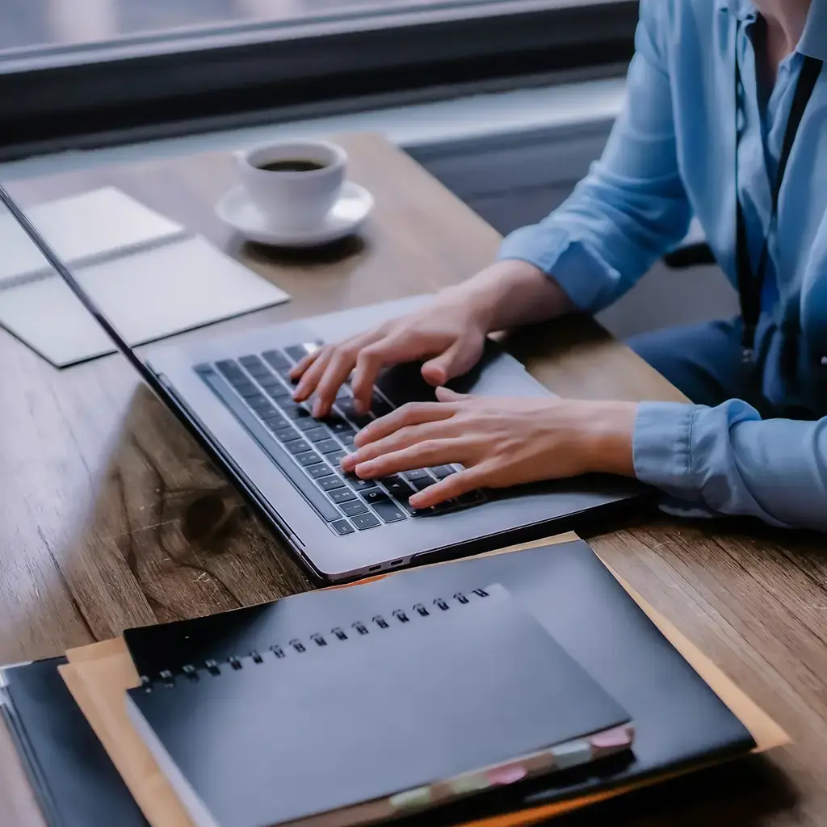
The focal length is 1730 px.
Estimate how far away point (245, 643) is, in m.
1.086
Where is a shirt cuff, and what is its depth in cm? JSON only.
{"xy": [564, 264], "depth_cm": 153.9}
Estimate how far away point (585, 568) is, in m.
1.168
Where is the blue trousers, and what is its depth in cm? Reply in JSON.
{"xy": [699, 360], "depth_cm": 171.5}
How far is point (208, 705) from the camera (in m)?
1.033
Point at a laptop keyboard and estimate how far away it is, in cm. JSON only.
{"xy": [321, 442], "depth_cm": 130.9}
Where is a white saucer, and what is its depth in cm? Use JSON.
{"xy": [308, 237], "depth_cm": 159.2}
